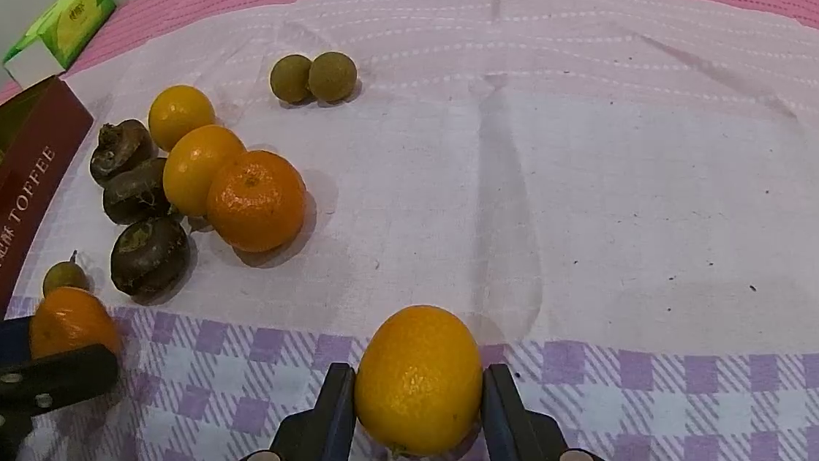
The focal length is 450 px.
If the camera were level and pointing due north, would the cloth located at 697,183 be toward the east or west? east
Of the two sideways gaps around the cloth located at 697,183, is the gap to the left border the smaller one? no
